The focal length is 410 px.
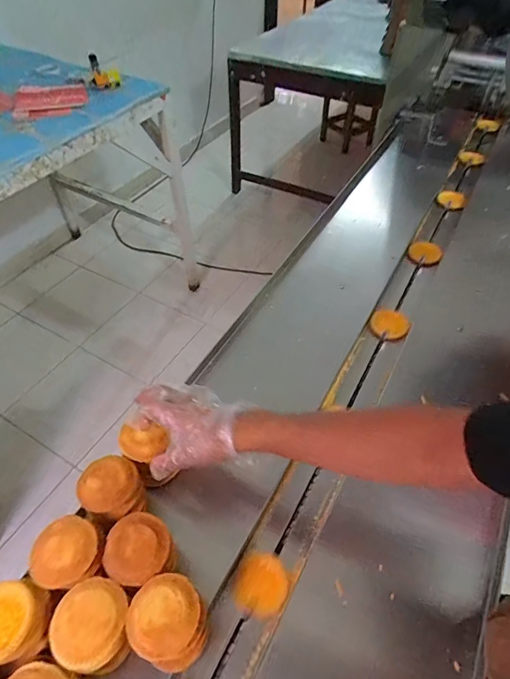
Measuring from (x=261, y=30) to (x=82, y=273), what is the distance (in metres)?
1.760

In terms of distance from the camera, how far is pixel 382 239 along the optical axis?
1002 millimetres

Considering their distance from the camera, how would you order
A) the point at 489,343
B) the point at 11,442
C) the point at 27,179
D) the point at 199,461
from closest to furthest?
the point at 199,461 < the point at 489,343 < the point at 27,179 < the point at 11,442

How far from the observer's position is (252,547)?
0.562 metres

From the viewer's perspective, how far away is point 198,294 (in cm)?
195.8

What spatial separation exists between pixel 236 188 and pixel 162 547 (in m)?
2.236

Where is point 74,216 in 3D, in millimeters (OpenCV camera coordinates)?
(-912, -625, 2065)

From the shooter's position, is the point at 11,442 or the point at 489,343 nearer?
the point at 489,343

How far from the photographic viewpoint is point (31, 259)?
1.994 m

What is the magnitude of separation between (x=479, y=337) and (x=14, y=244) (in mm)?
1979

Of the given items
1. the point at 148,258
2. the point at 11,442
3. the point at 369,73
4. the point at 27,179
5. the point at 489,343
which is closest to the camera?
the point at 489,343

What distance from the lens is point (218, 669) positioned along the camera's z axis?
47.9 centimetres

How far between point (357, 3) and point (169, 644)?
96.47 inches

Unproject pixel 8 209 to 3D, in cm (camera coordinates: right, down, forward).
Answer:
(-113.5, -59.8, 188.2)

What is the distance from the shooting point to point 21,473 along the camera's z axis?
139.2 cm

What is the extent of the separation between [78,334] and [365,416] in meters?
1.660

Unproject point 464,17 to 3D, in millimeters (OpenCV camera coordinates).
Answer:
(144, -222, 281)

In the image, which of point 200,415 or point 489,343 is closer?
point 200,415

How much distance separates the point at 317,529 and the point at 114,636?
11.04 inches

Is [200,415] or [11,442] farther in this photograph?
[11,442]

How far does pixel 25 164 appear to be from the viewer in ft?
3.253

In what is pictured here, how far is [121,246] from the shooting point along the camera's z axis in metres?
2.117

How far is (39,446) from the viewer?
4.725 feet
